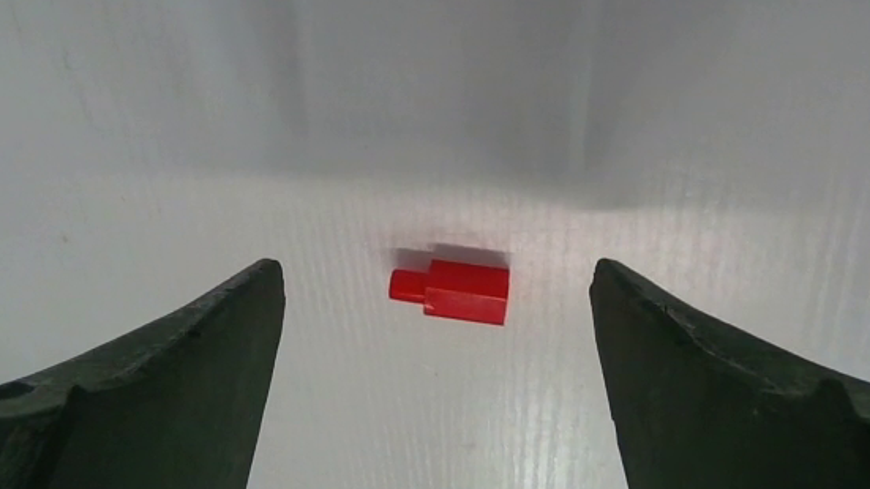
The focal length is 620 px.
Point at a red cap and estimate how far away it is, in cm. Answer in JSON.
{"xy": [455, 291], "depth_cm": 17.4}
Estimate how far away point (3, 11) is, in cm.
16.8
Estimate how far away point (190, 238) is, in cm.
18.9
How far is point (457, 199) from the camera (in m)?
0.173
